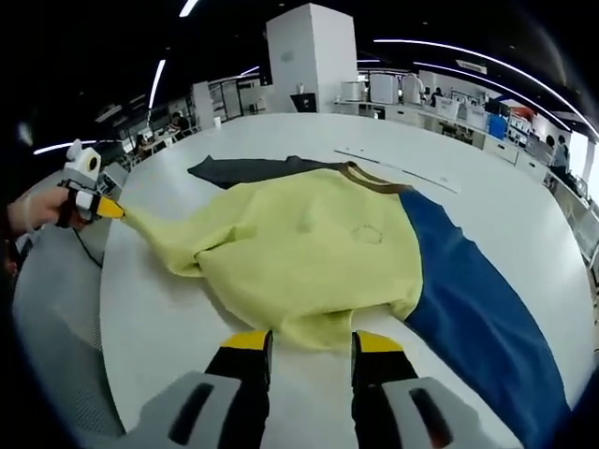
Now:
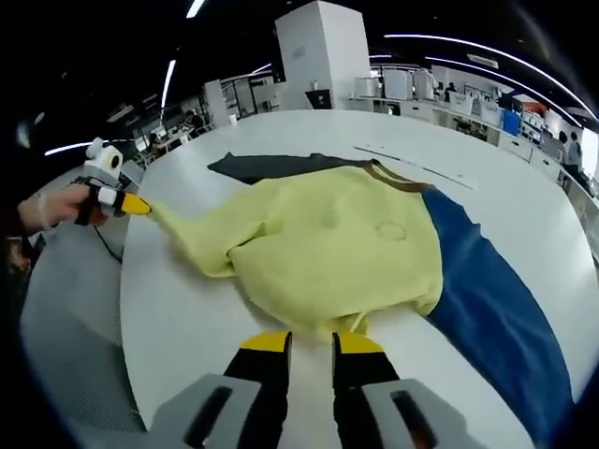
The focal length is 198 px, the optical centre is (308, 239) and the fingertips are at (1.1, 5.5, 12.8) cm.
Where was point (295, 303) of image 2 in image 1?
[268, 307]
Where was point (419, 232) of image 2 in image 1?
[397, 235]
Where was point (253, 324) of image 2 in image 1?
[224, 327]
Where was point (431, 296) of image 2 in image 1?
[410, 300]
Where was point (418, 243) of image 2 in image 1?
[397, 246]
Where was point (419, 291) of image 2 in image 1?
[397, 295]
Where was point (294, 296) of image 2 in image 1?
[267, 300]
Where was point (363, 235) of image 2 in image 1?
[339, 238]
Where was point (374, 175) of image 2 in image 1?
[350, 177]
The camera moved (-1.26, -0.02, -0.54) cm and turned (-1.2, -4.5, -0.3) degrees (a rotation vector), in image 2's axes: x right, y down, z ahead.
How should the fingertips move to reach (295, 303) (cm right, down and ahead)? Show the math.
In image 1: (268, 307)
Lens distortion: too large to triangulate
Depth: about 13.5 cm
Right of the camera: about -0.9 cm
Down from the camera: about 4.6 cm
Offset = (right, down, depth) - fingertips = (-0.9, 4.6, 13.5) - (1.1, 5.5, 12.8) = (-2.0, -0.9, 0.7) cm
Between the fingers? maybe
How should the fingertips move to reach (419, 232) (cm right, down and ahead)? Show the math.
In image 1: (397, 235)
Lens distortion: too large to triangulate
Depth: about 19.8 cm
Right of the camera: about 12.5 cm
Down from the camera: about -0.8 cm
Offset = (right, down, depth) - fingertips = (12.5, -0.8, 19.8) - (1.1, 5.5, 12.8) = (11.4, -6.3, 7.0) cm
Between the fingers? no
